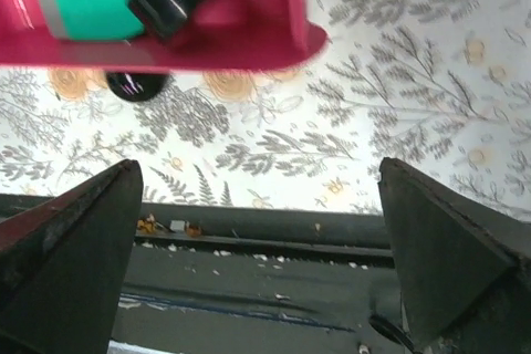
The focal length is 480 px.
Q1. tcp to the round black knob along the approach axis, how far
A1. around 6.6 cm

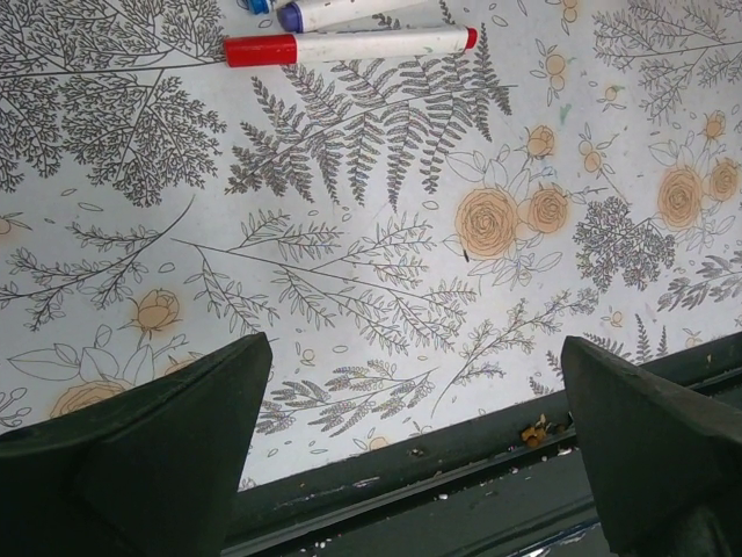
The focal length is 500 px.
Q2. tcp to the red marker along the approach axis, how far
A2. around 15.3 cm

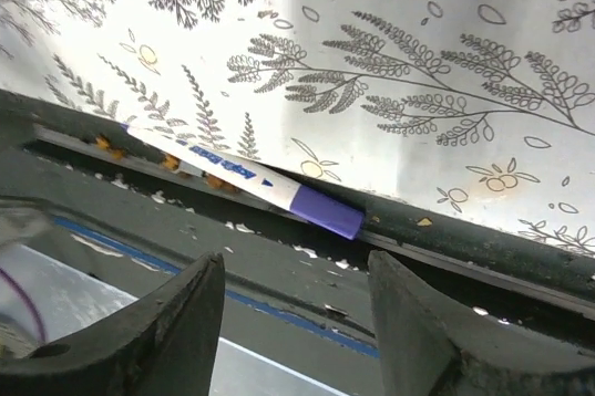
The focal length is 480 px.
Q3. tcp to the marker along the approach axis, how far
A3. around 6.4 cm

